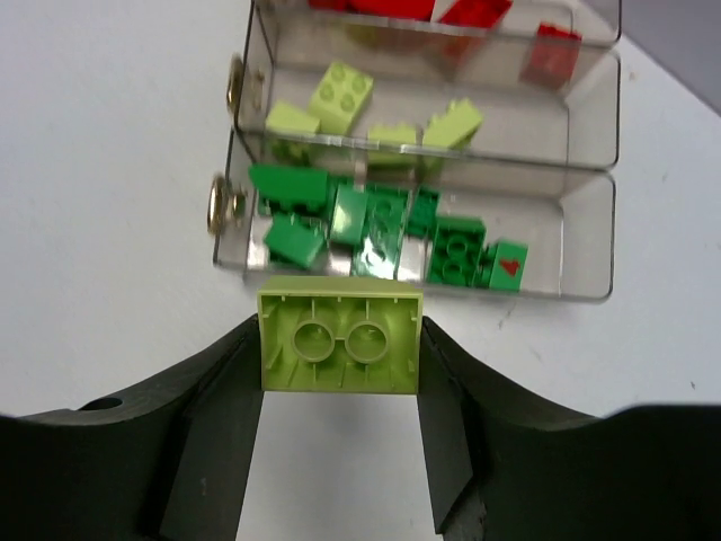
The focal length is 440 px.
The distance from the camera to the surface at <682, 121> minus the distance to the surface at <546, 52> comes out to fifty-five millimetres.
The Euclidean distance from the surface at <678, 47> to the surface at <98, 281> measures four hundred forty-seven millimetres.
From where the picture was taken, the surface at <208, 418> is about ninety millimetres away.
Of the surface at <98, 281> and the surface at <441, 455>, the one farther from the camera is the surface at <98, 281>.
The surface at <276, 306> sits one hundred thirty-three millimetres from the camera.
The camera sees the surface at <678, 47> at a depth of three hundred twenty millimetres.
